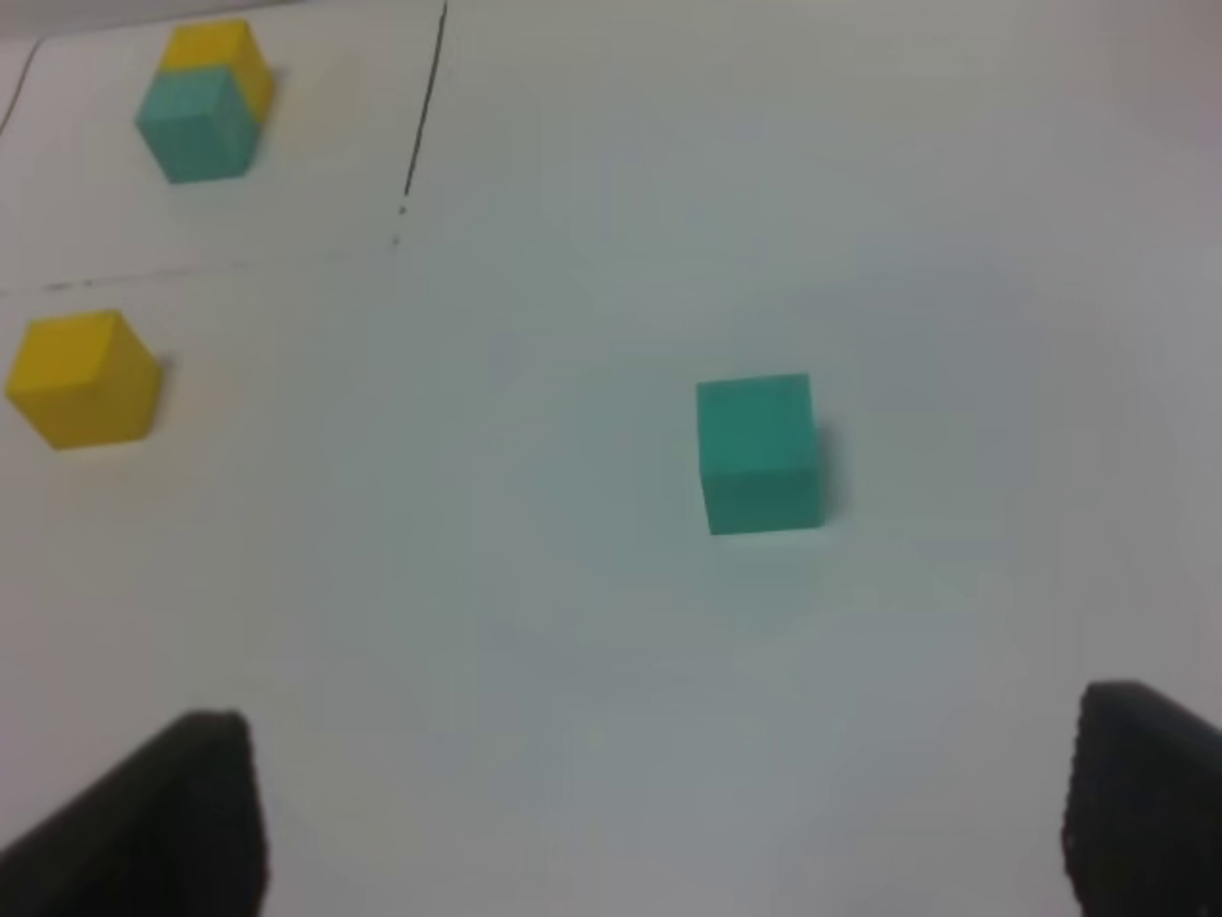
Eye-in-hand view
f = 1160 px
If a tool sweeps the teal cube @ (760, 467) leftward in the camera image, does the teal cube @ (760, 467) get closer to the yellow cube @ (83, 381)?

Yes

If a robot used the yellow cube @ (83, 381)'s position as its estimate of where the teal cube @ (760, 467) is, which way would that estimate be off in the image, right or left?

Left

